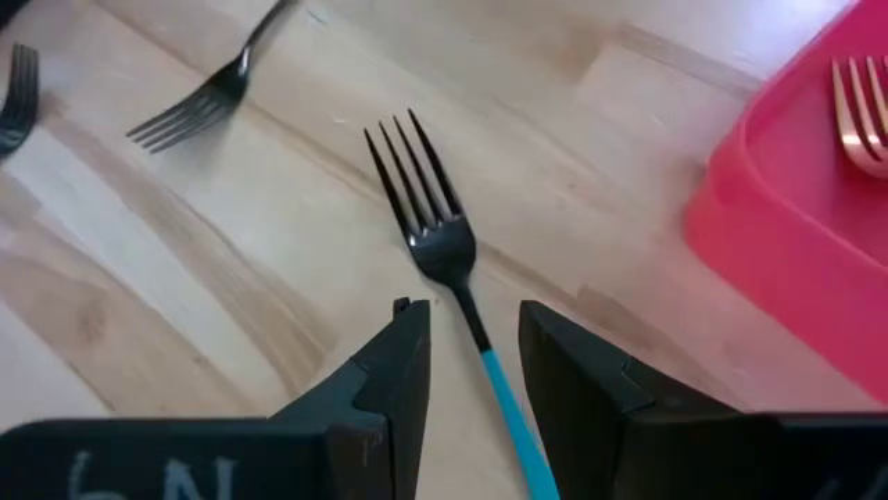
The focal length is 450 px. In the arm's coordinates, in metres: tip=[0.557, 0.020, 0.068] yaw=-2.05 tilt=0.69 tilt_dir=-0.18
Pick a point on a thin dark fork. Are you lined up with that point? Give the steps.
Thin dark fork: pixel (22, 96)
Where the gripper would land if lowered straight down: (510, 345)
Error right in the picture ~ -0.253 m
Error up in the picture ~ 0.134 m
Picture right, in the arm's axes = (cos(yaw), sin(yaw)) = (cos(-2.05), sin(-2.05)) = (-0.461, -0.887)
Picture up, in the arm's axes = (-sin(yaw), cos(yaw)) = (0.887, -0.461)
Move = error right * picture right + error up * picture up = -0.253 * (-0.461, -0.887) + 0.134 * (0.887, -0.461) = (0.235, 0.163) m
Target = tip + move = (0.557, 0.020) + (0.235, 0.163) = (0.792, 0.183) m
Length of the move = sqrt(0.235**2 + 0.163**2) = 0.286 m
Lined up (within 0.02 m)? 0.286 >= 0.02, so no
